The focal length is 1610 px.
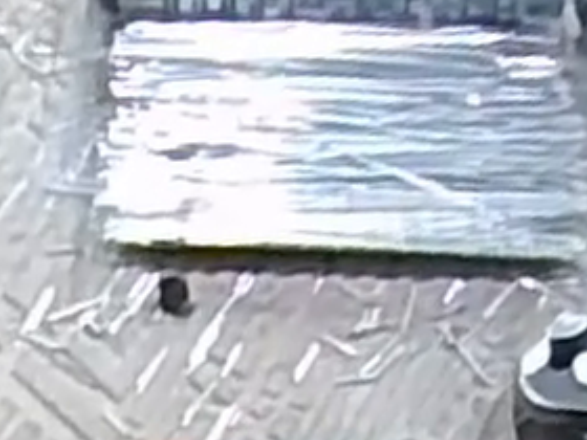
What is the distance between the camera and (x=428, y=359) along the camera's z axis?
1.261 ft

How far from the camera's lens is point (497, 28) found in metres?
0.449

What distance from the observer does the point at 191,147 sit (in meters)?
0.430

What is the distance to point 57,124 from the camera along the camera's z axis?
43.8 cm

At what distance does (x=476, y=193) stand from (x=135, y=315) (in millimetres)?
93

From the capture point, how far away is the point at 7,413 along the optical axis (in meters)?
0.374

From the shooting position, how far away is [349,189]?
41.8 cm

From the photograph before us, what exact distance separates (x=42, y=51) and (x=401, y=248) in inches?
4.87

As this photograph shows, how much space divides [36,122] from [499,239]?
13.0 cm

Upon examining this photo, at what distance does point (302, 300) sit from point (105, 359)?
0.051 meters

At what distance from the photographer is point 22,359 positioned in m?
0.385

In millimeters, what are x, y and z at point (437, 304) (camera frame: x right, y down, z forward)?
(35, 21, 396)

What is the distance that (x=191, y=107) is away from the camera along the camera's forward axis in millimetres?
439

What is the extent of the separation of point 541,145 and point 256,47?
86 millimetres

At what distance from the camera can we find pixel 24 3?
474 mm

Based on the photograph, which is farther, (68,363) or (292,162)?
(292,162)

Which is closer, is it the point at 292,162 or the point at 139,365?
the point at 139,365

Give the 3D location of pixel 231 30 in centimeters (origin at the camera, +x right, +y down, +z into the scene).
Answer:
(-1.7, -5.3, 45.4)

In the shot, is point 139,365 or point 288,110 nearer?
point 139,365

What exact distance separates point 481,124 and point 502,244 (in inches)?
1.59

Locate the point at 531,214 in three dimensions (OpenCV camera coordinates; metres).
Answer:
(0.060, -0.001, 0.409)
